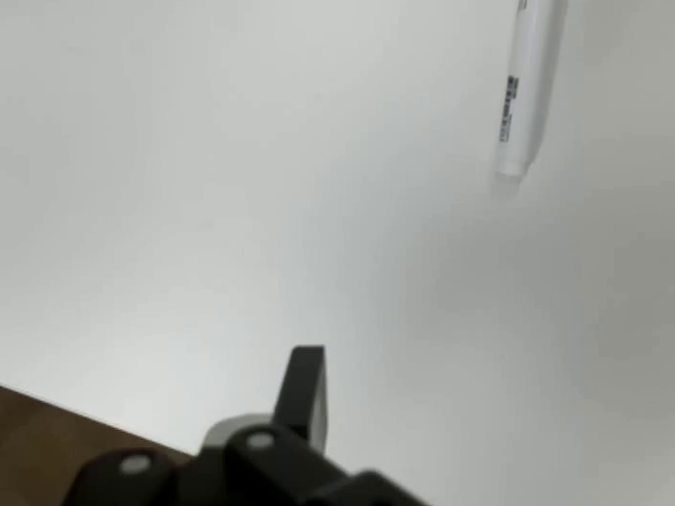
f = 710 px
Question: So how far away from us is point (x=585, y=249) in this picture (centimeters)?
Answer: 30.9

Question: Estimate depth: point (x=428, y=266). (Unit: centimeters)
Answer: 32.4

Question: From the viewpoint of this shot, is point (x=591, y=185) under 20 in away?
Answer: Yes

